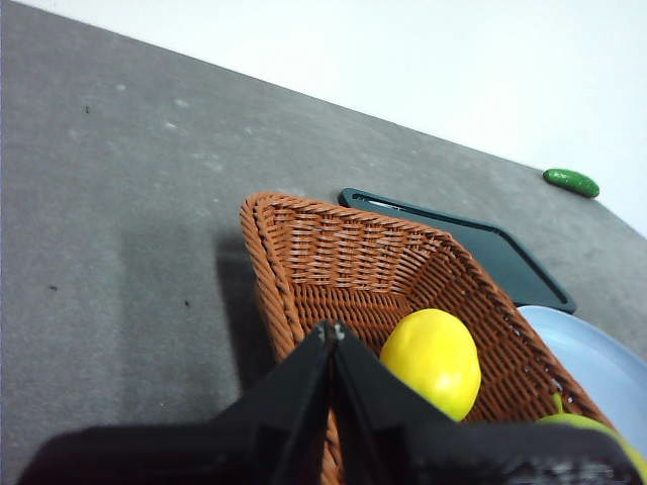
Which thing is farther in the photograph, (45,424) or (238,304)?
(238,304)

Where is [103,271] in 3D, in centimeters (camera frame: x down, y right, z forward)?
(1.7, -13.9, 28.3)

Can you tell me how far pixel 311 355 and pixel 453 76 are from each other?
87.2cm

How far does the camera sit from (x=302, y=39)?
747 millimetres

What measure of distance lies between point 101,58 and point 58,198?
1.008 feet

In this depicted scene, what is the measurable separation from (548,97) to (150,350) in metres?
0.95

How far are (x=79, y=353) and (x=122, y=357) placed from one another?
20 millimetres

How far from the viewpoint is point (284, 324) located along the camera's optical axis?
215 millimetres

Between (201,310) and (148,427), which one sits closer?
(148,427)

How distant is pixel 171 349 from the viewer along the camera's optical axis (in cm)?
25.7

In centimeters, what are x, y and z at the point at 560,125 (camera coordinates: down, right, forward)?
(-25.5, 49.7, 100.1)

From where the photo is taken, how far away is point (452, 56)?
0.84m

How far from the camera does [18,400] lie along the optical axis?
7.95 inches

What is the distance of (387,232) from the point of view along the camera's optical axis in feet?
1.19

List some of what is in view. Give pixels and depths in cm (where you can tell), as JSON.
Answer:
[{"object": "lemon", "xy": [433, 361], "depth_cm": 23.9}, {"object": "brown wicker basket", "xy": [334, 253], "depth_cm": 34.7}, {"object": "large yellow-green fruit", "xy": [579, 420]}]

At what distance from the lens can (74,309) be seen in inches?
9.90

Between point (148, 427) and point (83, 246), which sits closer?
point (148, 427)

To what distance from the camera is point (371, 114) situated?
0.88m
